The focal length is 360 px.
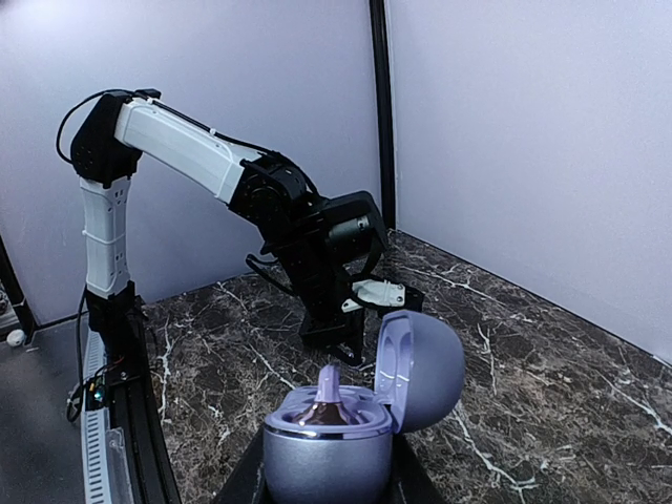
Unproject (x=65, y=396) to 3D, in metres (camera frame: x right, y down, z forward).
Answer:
(-0.443, 0.244, 0.464)

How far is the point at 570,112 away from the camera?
0.505 meters

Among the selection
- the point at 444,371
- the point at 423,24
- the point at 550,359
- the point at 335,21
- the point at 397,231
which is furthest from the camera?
the point at 397,231

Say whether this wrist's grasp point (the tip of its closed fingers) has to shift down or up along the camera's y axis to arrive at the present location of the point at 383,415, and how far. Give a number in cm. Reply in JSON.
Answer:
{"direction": "up", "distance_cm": 1.7}

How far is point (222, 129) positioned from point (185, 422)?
606 mm

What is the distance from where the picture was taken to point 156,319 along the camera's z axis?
679 mm

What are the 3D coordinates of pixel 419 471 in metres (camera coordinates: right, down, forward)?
(0.020, 0.047, 0.066)

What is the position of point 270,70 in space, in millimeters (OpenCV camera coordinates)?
(-132, -424, 763)

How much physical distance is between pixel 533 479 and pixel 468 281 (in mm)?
465

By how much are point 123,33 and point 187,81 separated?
0.184 meters

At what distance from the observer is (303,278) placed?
1.331 ft

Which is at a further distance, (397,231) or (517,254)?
(397,231)

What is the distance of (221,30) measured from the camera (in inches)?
26.38

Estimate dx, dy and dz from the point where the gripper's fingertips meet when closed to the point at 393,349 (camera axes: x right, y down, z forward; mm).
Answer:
(18, -25, 1)

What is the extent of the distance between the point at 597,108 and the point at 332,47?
2.095 feet

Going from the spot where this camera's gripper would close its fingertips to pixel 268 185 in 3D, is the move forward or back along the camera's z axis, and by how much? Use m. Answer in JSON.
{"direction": "forward", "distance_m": 0.268}

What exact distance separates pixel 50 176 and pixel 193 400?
1.797 ft

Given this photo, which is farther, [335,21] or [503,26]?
[335,21]

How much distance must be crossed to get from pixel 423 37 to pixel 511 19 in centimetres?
25.6

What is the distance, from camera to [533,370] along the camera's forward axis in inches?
18.40

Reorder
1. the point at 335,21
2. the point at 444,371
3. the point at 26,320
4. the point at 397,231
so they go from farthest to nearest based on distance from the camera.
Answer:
the point at 397,231 > the point at 335,21 > the point at 26,320 > the point at 444,371

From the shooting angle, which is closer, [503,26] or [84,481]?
[84,481]

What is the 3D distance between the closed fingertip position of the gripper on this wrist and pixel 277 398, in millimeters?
422

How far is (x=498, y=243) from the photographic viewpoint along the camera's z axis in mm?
740

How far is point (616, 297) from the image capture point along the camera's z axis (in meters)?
0.504

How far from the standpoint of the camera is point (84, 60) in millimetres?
545

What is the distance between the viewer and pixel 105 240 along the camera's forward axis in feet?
1.441
